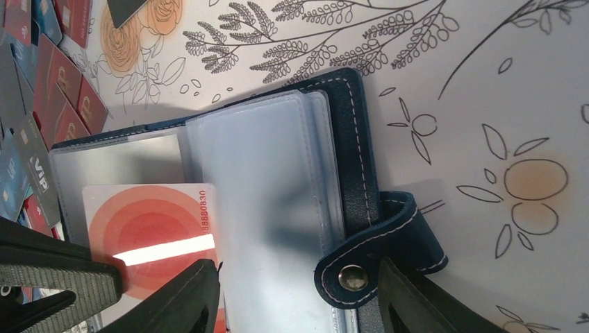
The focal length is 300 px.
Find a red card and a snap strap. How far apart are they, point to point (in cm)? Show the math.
Red card: at (91, 110), depth ~ 18.7 cm
Snap strap: at (399, 238), depth ~ 8.6 cm
Offset across the image ~ 16.9 cm
Depth offset = 18.7 - 8.6 = 10.1 cm
Straight-line distance = sqrt(offset across the image**2 + depth offset**2) = sqrt(16.9**2 + 10.1**2) = 19.7 cm
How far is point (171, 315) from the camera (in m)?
0.065
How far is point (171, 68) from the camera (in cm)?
14.2
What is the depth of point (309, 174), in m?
0.097
